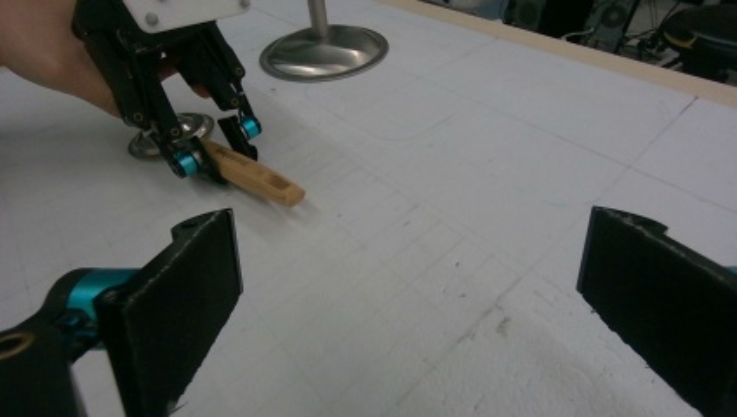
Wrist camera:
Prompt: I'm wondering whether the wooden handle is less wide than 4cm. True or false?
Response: True

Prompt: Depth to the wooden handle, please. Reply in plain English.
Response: The wooden handle is at a depth of 25.0cm.

